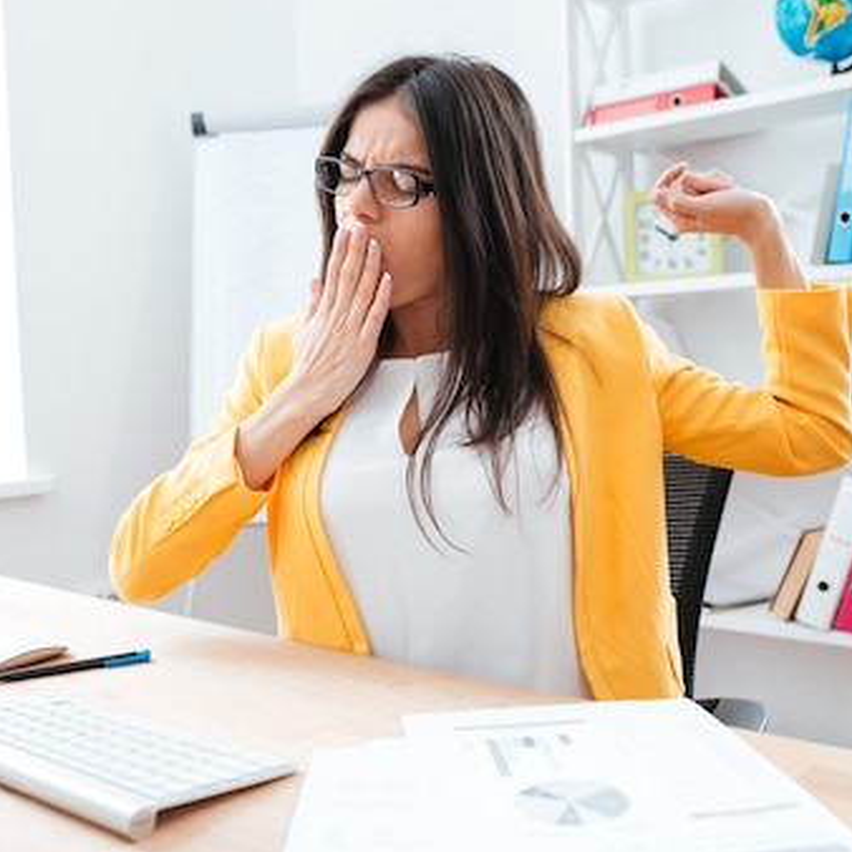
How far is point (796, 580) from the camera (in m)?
2.12
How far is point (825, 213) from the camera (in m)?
2.06
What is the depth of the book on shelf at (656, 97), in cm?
219.5
